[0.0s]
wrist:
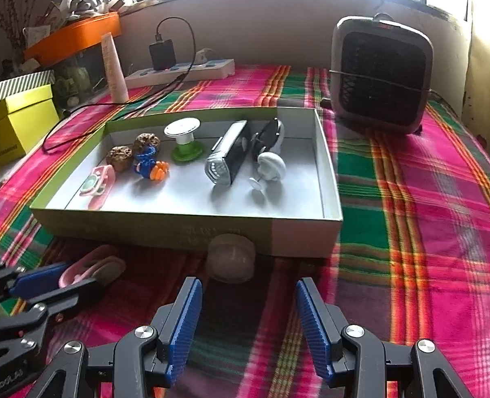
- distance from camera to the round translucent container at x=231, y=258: 0.13 metres.
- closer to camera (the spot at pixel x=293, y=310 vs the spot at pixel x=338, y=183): The spot at pixel x=293, y=310.
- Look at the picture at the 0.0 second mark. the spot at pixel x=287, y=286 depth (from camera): 0.14 metres.
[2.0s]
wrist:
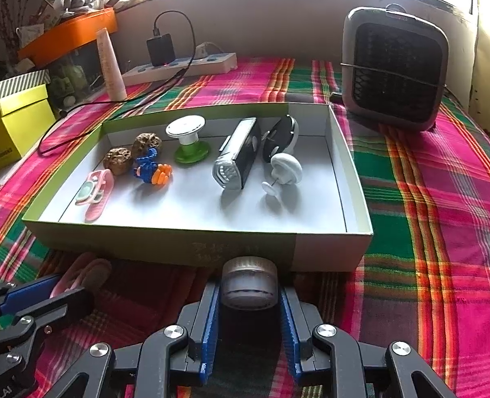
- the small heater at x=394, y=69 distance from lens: 0.20 metres.
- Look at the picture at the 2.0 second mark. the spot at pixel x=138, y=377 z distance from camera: 0.05 metres.
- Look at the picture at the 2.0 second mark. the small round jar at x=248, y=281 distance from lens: 0.10 metres.
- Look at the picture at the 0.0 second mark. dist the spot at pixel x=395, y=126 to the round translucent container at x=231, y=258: 0.25 metres.
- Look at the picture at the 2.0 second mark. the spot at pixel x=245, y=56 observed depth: 0.52 metres.
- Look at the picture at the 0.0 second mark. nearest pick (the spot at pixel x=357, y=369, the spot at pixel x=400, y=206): The spot at pixel x=357, y=369.
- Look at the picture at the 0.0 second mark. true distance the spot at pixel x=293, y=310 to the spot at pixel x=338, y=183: 0.12 metres.
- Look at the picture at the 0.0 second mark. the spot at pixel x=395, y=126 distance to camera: 0.24 metres.
